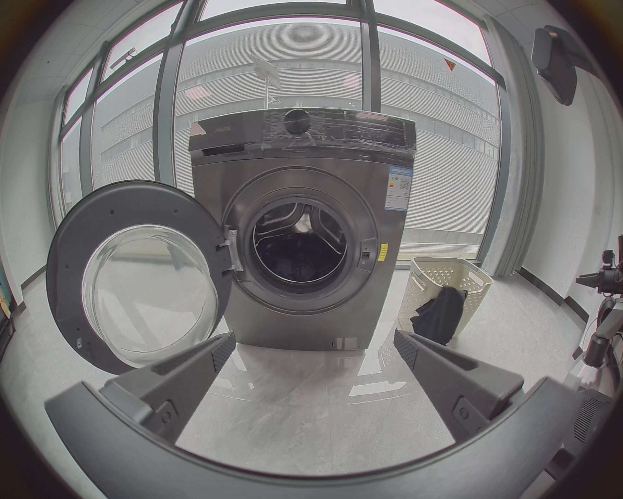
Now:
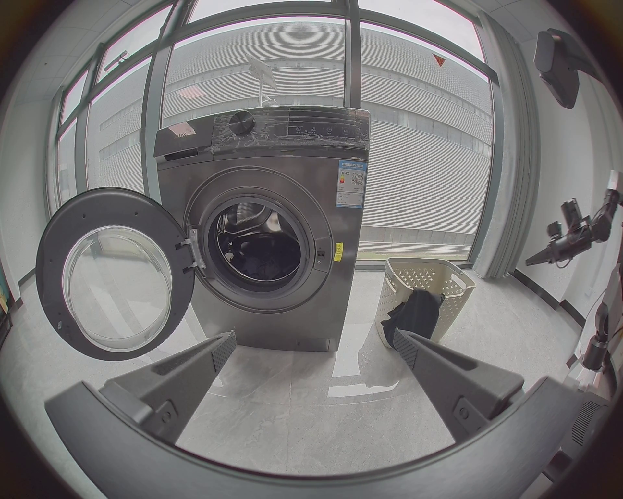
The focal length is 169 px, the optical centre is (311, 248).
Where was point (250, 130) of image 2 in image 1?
[306, 130]
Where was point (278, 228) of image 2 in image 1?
[308, 229]
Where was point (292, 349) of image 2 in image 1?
[324, 349]
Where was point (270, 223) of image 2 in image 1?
[299, 224]
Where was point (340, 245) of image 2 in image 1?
[385, 245]
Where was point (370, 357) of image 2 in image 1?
[397, 353]
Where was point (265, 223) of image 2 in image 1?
[295, 224]
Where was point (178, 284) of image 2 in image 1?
[218, 288]
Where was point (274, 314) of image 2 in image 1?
[312, 315]
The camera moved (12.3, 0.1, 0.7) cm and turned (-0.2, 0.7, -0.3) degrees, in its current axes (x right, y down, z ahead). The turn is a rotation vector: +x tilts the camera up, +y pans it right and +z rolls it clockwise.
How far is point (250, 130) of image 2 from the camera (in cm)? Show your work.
Match in image 1: (306, 130)
Lens distortion: too large to triangulate
Estimated depth ≈ 32.2 cm
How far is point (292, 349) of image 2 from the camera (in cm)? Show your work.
Match in image 1: (324, 349)
Lens distortion: too large to triangulate
Estimated depth ≈ 63.4 cm
